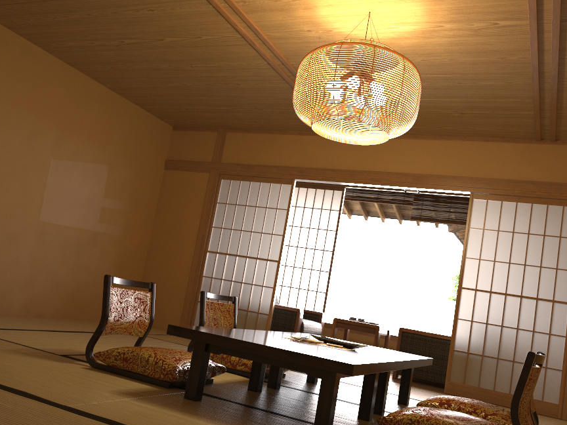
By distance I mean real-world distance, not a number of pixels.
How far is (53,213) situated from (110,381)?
3162mm

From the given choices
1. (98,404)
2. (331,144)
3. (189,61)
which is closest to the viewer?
(98,404)

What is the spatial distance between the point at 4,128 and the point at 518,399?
15.3ft

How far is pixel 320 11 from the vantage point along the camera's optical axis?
3.89 metres

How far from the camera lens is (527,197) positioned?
5535 millimetres

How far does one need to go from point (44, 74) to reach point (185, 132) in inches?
82.1

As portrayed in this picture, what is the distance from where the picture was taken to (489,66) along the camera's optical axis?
427cm

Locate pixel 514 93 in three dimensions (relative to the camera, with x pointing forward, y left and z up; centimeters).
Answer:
(465, -183, 94)

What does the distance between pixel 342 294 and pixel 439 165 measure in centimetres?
856

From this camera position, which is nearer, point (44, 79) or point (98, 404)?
point (98, 404)

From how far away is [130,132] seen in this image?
667 centimetres

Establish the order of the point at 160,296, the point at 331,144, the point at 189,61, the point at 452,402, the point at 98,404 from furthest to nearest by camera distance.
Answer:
the point at 160,296 > the point at 331,144 > the point at 189,61 > the point at 452,402 > the point at 98,404

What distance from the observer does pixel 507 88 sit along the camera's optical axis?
4580 mm

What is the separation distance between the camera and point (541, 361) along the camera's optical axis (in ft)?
8.99

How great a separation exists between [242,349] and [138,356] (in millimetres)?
798

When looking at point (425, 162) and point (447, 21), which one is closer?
point (447, 21)

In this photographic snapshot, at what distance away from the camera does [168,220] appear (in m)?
7.12

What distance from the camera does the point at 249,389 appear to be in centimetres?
358

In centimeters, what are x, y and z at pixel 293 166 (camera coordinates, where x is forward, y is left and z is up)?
(655, -11, 51)

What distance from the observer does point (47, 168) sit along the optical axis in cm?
564

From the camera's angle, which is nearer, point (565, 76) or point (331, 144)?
point (565, 76)

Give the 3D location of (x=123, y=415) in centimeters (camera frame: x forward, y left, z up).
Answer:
(236, 66, -83)

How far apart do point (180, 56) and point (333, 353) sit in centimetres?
316
